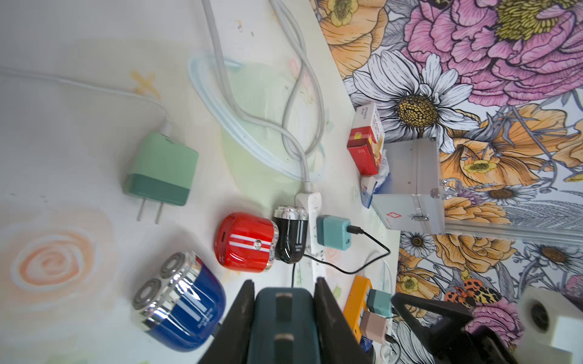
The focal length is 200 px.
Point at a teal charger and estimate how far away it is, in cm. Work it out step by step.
Position in the image: (335, 238)
Edge pixels: (316, 232), (348, 232)
Size in the image = 348 - 316 = 32 px
Real size ≈ 4.8 cm
Distance from the camera = focal length · real size / size in the image = 200 · 4.8 / 32 = 30.0 cm
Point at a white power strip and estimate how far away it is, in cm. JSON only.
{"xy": [312, 269], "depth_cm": 30.9}
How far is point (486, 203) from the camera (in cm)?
67.8
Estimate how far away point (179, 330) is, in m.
0.154
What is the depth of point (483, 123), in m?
0.471
